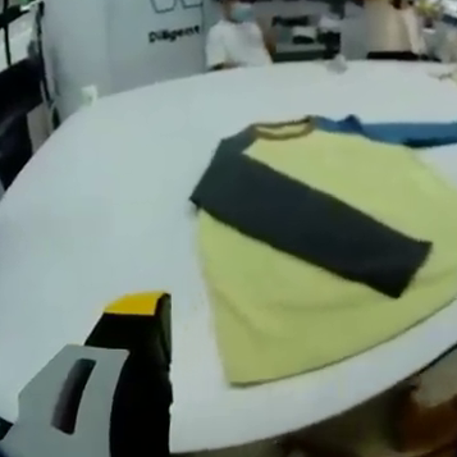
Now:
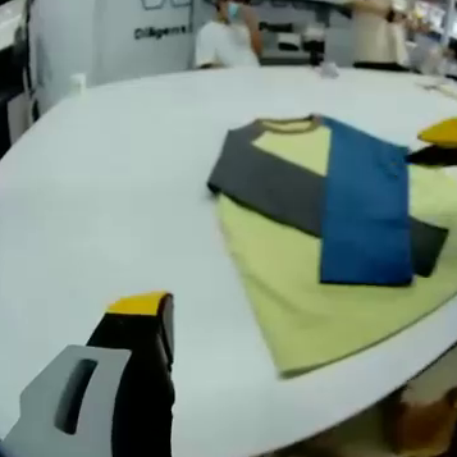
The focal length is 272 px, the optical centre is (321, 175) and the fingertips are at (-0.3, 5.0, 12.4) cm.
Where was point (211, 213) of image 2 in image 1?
[191, 228]
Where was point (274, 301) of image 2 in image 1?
[238, 318]
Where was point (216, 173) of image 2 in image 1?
[200, 187]
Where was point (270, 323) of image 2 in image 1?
[232, 338]
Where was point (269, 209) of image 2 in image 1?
[245, 223]
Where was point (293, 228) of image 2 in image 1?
[267, 243]
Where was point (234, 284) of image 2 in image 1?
[204, 301]
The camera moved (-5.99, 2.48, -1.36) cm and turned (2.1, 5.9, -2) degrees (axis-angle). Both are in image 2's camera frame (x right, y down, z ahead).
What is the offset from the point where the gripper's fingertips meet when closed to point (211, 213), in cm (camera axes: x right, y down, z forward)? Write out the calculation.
In image 1: (191, 228)
Lens distortion: too large to triangulate
Estimated depth ≈ 29.1 cm
Right of the camera ≈ -12.5 cm
Down from the camera ≈ 4.3 cm
Offset = (right, down, depth) - fingertips = (-12.5, 4.3, 29.1) - (-0.3, 5.0, 12.4) = (-12.2, -0.7, 16.7) cm
Would closing now pinch that exact spot? no
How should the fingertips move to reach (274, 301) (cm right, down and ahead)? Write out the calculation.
In image 1: (238, 318)
Lens distortion: too large to triangulate
Estimated depth ≈ 20.4 cm
Right of the camera ≈ -3.8 cm
Down from the camera ≈ 10.3 cm
Offset = (right, down, depth) - fingertips = (-3.8, 10.3, 20.4) - (-0.3, 5.0, 12.4) = (-3.5, 5.3, 8.0) cm
Would closing now pinch that exact spot? no
